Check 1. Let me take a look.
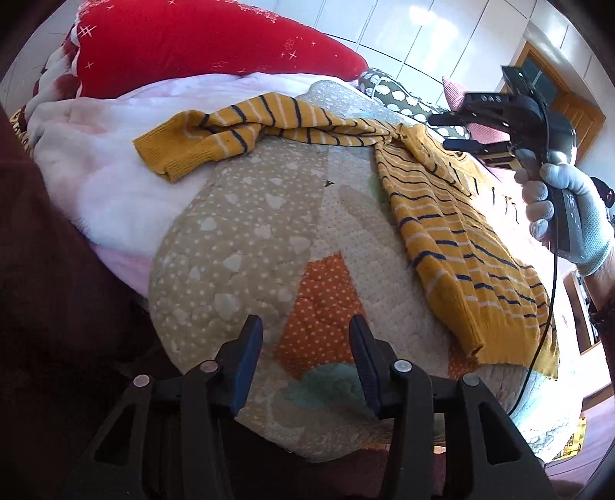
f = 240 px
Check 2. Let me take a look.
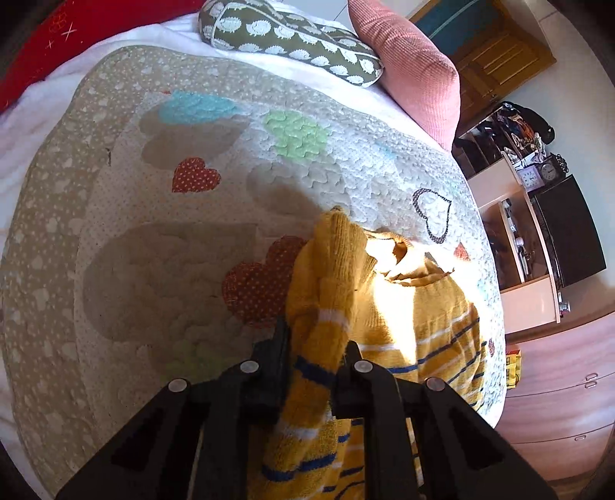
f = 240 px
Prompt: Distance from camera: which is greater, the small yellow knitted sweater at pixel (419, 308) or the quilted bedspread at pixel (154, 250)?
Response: the small yellow knitted sweater

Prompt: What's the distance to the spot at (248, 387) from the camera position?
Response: ~7.2cm

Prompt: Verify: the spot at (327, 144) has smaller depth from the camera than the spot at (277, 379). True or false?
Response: false

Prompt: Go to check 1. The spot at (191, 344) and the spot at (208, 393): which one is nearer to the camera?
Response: the spot at (208, 393)

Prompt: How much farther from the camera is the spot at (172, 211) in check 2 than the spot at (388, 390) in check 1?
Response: 10.2cm

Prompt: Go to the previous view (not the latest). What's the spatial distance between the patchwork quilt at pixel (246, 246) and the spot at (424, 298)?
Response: ~14.4cm

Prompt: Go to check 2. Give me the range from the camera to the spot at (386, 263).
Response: ~25.4cm

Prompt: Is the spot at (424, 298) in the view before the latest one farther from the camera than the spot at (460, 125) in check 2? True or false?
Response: false

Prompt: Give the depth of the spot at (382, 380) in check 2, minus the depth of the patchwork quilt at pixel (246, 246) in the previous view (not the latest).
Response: -8.3cm

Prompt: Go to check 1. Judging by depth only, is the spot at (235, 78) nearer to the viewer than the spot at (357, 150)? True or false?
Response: false

